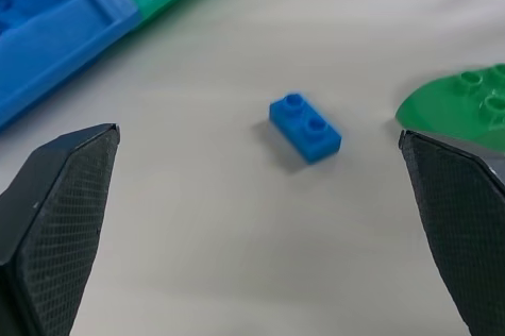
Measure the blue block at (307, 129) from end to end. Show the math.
Physical span ≈ 3.0 cm
Edges: (281, 100), (329, 154)
Span in the image = √((329 - 281)² + (154 - 100)²) = 72 px
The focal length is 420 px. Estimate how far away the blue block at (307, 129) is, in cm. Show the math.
Depth = focal length · physical span / span in the image = 420 · 3.0 / 72 = 17.5 cm
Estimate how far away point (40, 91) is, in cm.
17.2
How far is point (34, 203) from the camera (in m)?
0.06
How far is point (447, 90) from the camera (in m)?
0.17
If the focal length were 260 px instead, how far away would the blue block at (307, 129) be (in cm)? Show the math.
Depth = focal length · physical span / span in the image = 260 · 3.0 / 72 = 10.8 cm
